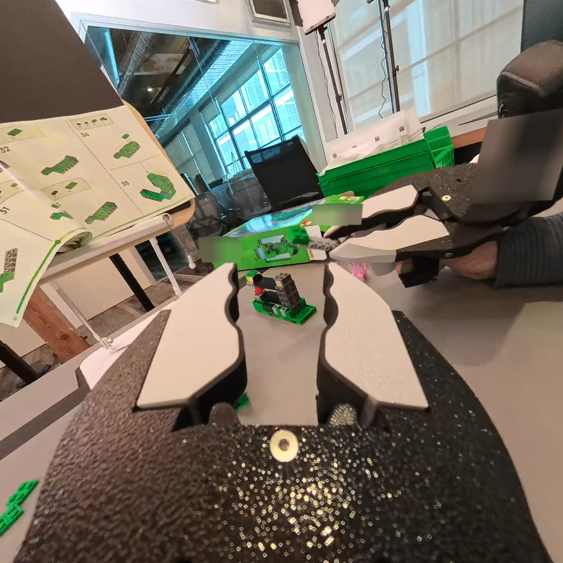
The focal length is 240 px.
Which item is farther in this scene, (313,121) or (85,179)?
(313,121)

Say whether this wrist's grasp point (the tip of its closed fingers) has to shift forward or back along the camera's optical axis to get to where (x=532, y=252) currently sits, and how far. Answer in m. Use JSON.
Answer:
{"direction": "forward", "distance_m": 0.051}

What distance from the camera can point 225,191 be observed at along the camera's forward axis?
12.510 feet

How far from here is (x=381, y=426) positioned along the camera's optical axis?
6.1 centimetres

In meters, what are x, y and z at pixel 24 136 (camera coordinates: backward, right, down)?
(-0.306, -0.334, -0.188)

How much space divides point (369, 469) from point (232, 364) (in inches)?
1.66

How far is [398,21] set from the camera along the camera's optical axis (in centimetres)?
304.6

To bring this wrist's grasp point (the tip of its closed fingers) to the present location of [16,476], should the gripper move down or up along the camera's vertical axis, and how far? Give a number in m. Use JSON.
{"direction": "down", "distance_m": 0.197}

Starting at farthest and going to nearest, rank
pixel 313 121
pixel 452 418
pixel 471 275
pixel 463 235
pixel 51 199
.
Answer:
pixel 313 121, pixel 51 199, pixel 471 275, pixel 463 235, pixel 452 418

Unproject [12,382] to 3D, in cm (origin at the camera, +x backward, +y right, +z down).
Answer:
(-215.8, -245.8, 92.0)

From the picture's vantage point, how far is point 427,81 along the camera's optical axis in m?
3.15

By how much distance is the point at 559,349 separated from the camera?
163 mm

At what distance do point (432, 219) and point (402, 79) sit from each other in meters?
4.45

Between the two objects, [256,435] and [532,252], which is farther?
[532,252]

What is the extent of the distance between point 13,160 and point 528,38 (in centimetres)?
298.3

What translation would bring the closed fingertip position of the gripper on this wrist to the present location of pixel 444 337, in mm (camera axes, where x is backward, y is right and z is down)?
(-60, 141, 57)

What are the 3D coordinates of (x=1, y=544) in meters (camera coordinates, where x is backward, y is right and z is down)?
(-0.175, -0.208, 0.195)

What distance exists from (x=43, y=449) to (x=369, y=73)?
4.85m

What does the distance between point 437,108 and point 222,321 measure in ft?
14.71

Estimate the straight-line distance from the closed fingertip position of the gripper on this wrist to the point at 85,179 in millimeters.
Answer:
362

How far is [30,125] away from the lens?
1.027 feet

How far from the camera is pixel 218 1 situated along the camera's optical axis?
8.576 feet

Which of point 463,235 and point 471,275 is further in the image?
point 471,275

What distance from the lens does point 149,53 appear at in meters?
3.48

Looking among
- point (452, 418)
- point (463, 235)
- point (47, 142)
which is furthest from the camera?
point (47, 142)

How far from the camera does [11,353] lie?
134.4cm

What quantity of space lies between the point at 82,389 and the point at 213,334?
37.9cm
